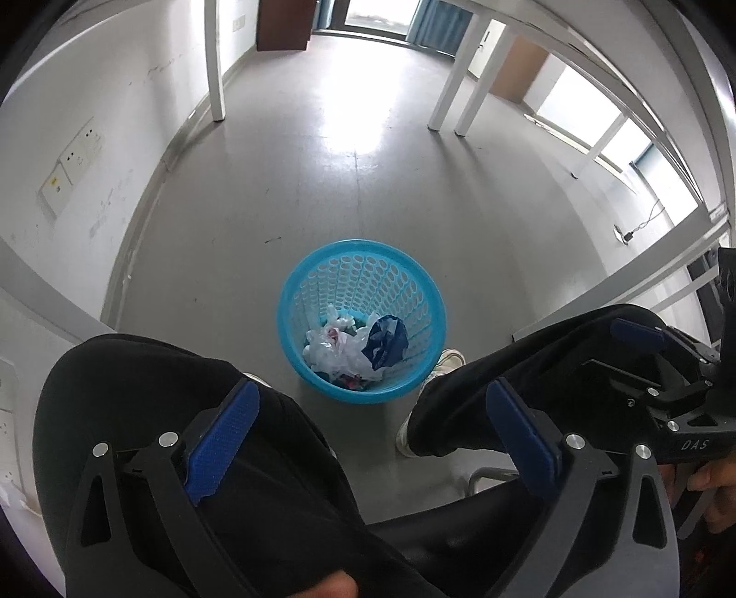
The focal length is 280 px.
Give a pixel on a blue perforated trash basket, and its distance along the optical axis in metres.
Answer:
[322, 281], 0.531 metres

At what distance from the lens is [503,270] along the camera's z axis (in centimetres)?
88.3

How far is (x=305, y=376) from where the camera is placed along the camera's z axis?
377mm

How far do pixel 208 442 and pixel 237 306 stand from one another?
643 millimetres

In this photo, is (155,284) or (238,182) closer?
(155,284)

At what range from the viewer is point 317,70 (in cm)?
133.4

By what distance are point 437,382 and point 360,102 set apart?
4.529 feet

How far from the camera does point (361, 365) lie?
55.8 centimetres

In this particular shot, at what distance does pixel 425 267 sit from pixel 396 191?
0.317 metres

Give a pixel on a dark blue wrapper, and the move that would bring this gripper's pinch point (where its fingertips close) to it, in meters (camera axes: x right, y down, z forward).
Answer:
(387,341), offset (0.029, 0.034, 0.403)

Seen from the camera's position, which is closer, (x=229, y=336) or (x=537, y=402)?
(x=537, y=402)

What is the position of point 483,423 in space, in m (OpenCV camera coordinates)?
(0.160, 0.170, 0.356)

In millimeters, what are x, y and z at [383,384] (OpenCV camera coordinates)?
(23, 157, 544)

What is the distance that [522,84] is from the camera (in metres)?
1.710

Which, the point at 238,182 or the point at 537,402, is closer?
the point at 537,402

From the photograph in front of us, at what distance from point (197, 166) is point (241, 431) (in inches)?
42.69

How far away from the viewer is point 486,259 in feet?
2.906

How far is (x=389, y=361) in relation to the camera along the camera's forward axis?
0.540 m

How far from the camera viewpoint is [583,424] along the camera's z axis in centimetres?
18.6
